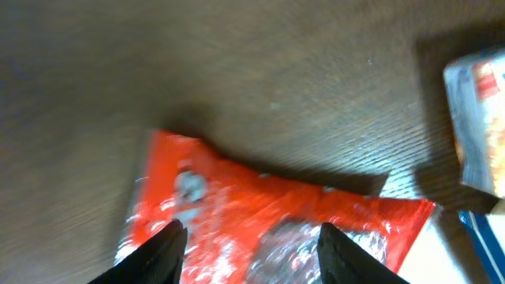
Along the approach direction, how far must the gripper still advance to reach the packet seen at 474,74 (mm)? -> 58
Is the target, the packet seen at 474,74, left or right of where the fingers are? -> right
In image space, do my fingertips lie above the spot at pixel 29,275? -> yes
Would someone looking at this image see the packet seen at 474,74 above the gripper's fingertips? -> yes
